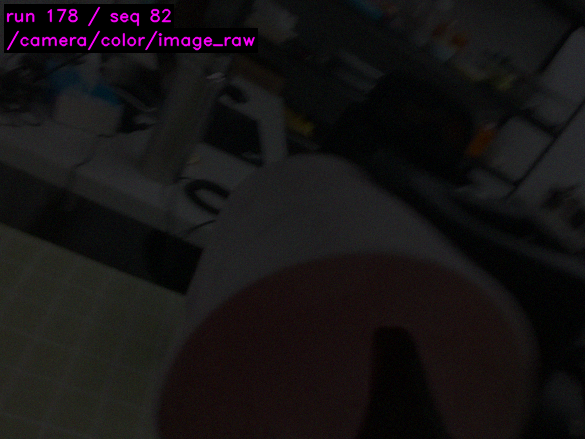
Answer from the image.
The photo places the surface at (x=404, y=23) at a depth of 232.7 cm.
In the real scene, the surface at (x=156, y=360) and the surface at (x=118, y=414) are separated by 8.8 cm, point to point.
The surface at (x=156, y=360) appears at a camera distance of 56.5 cm.
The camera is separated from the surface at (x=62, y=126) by 90.4 cm.
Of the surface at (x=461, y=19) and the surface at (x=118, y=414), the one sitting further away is the surface at (x=461, y=19).
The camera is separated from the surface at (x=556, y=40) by 234.3 cm.
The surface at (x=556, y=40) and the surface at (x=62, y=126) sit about 214.3 cm from each other.
